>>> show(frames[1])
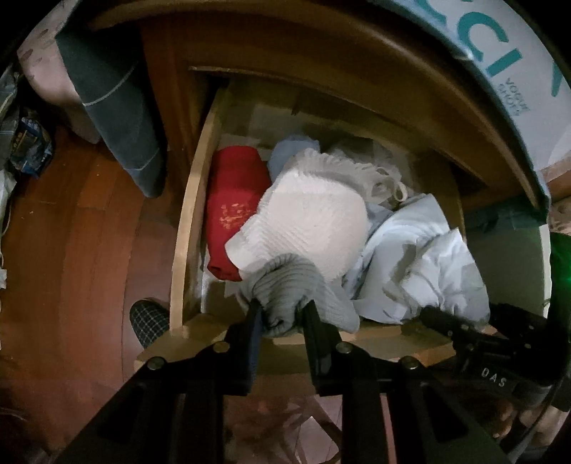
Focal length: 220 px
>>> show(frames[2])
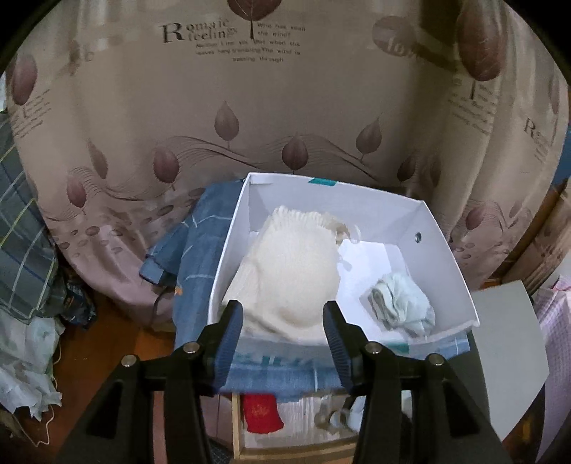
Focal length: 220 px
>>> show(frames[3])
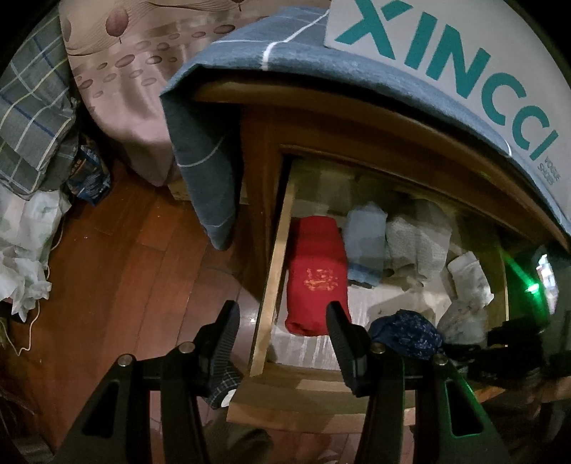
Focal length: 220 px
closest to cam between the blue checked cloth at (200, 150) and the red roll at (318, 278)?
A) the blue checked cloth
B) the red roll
A
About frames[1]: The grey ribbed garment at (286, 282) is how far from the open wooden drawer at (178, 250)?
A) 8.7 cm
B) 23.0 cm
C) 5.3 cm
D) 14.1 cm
A
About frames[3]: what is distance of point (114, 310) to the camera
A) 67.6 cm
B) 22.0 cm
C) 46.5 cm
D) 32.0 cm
C
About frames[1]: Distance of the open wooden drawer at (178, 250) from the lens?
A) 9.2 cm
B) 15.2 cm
B
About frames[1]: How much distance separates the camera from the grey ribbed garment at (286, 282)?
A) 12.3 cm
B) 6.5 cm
A
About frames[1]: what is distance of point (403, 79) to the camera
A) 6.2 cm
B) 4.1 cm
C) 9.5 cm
C
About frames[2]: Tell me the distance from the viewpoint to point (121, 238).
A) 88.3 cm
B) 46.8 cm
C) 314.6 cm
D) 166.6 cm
B
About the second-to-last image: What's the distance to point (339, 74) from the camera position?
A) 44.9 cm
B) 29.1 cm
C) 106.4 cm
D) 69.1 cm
B
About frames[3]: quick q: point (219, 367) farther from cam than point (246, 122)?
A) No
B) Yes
A
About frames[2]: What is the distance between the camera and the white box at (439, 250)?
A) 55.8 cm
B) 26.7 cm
B
